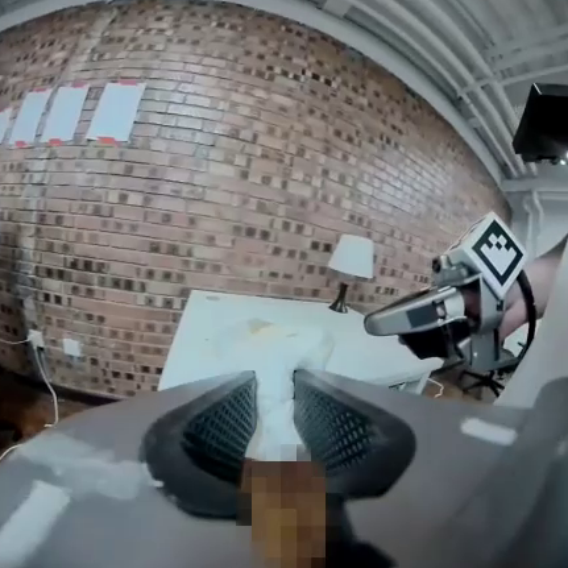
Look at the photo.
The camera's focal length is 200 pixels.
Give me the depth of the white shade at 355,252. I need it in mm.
835 mm.

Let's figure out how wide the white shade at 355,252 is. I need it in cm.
16.7 cm.

